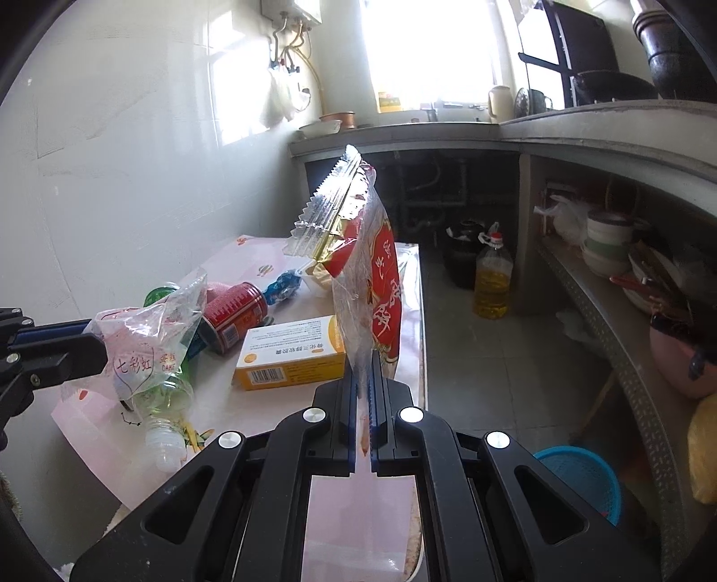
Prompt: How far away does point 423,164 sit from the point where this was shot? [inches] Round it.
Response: about 50 inches

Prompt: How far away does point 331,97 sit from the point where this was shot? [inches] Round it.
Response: about 54 inches

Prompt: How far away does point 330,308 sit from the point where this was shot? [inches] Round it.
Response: about 15 inches

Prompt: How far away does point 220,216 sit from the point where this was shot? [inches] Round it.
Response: about 30 inches

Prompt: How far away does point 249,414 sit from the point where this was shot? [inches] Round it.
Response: about 9 inches

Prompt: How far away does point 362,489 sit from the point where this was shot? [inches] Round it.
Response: about 6 inches

